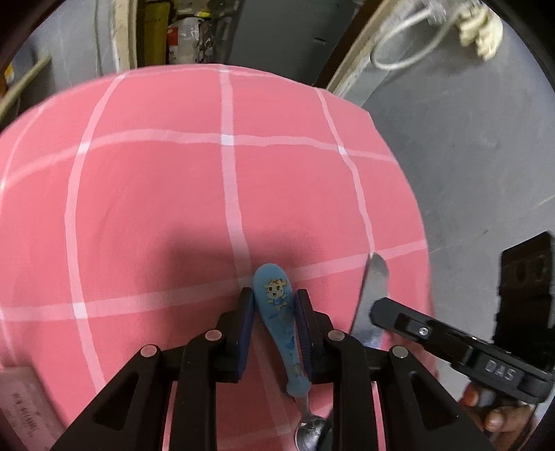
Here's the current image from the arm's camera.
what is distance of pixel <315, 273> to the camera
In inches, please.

5.2 inches

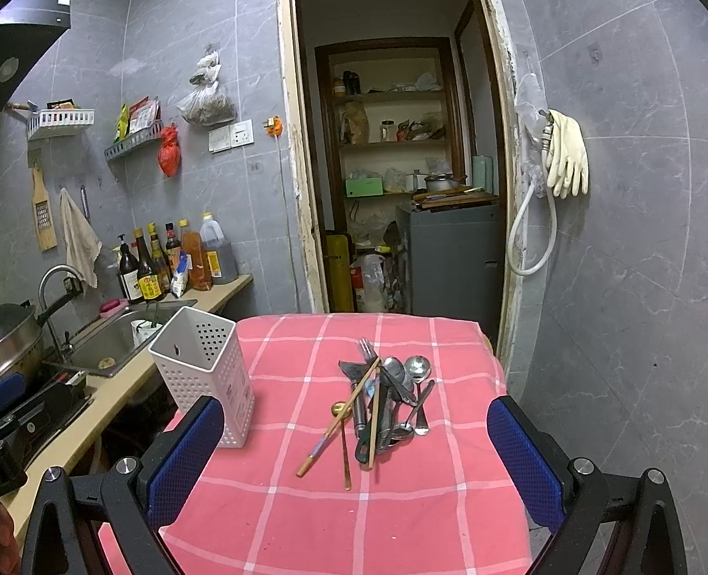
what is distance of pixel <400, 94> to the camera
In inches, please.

73.7 inches

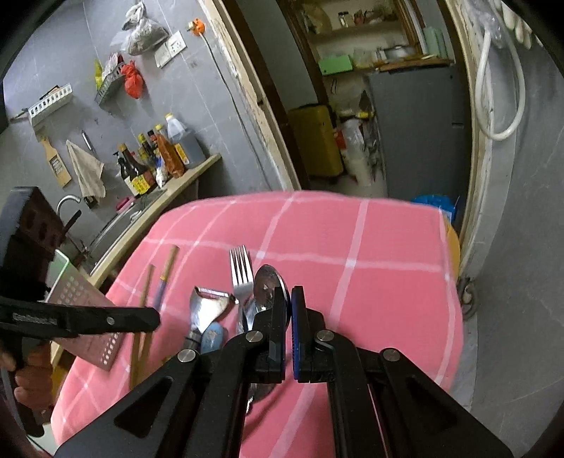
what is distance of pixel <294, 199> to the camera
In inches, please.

12.1 inches

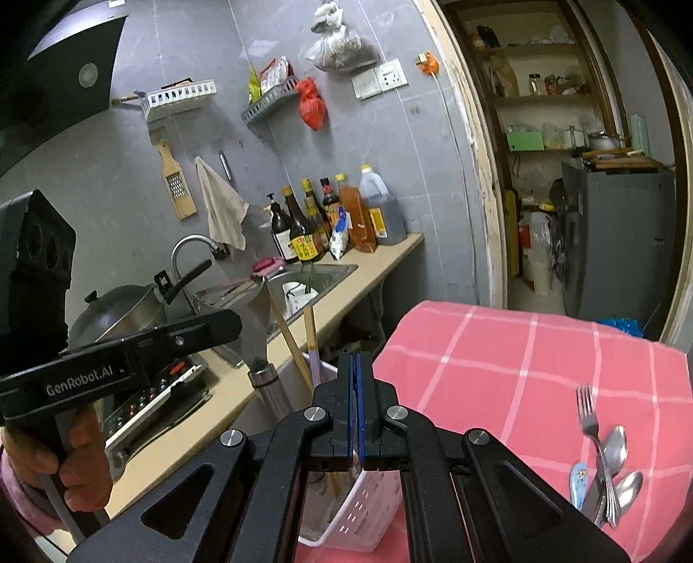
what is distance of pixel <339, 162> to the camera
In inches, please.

32.9 inches

